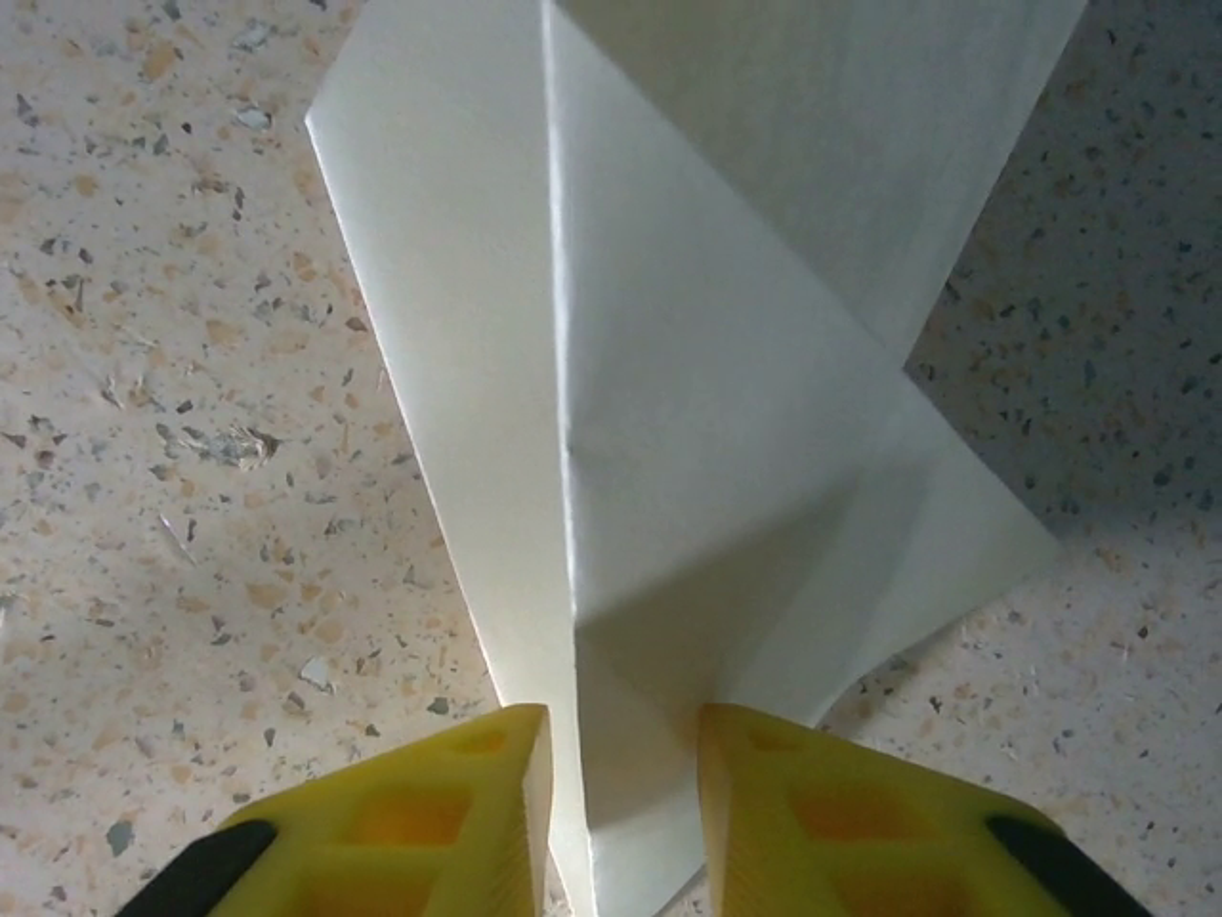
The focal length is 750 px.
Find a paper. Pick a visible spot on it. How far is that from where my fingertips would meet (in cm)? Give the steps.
Where the fingertips would meet: at (624, 744), depth ~ 9.3 cm
Paper: at (701, 495), depth ~ 11.5 cm
Ahead = object depth - fingertip depth = 11.5 - 9.3 = 2.2 cm
Right of the fingertips ~ 1.2 cm
Down from the fingertips ~ -3.0 cm
Total distance = sqrt(ahead**2 + right**2 + down**2) = sqrt(2.2**2 + 1.2**2 + (-3.0)**2) = 3.9 cm
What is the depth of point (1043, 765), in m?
0.13
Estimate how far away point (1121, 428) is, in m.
0.13
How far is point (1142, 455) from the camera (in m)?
0.13
